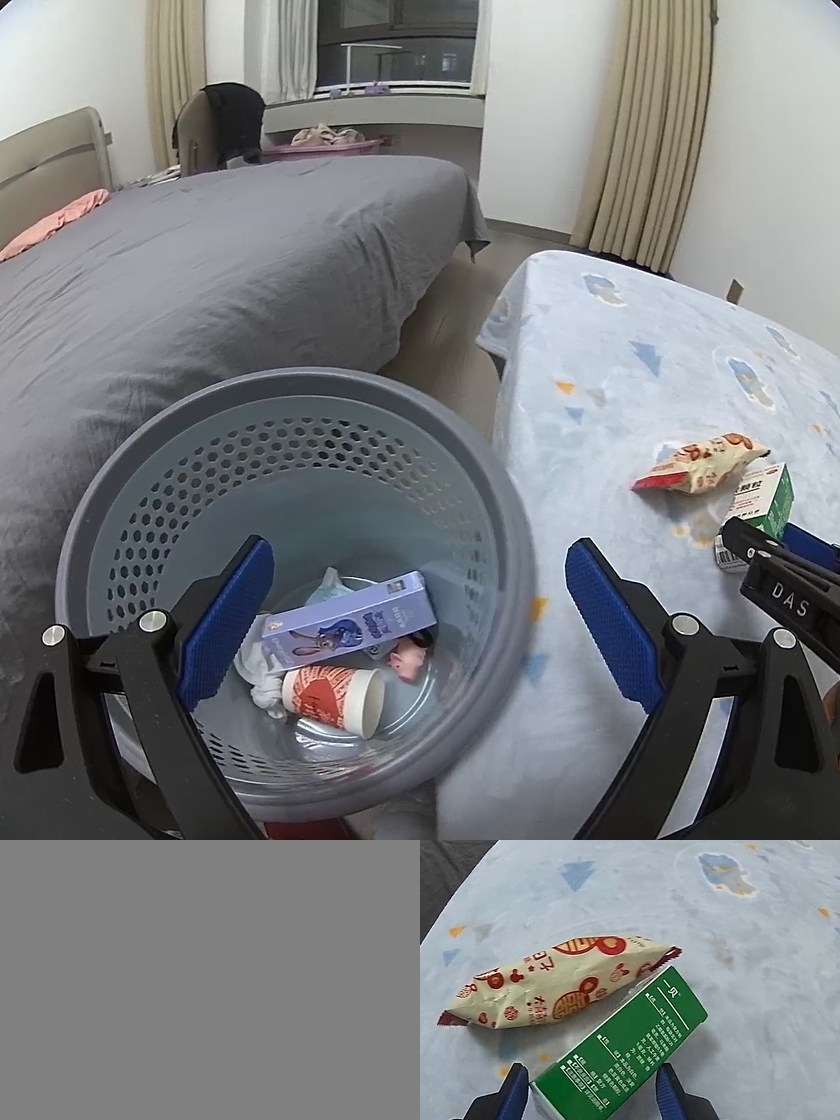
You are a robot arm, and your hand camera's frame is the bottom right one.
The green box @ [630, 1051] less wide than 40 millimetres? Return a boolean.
true
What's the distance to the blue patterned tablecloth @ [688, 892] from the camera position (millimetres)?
Its depth is about 232 millimetres.
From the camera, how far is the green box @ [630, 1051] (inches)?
Depth: 4.4 inches.
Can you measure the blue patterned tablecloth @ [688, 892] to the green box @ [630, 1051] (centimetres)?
It's about 17.8 centimetres.
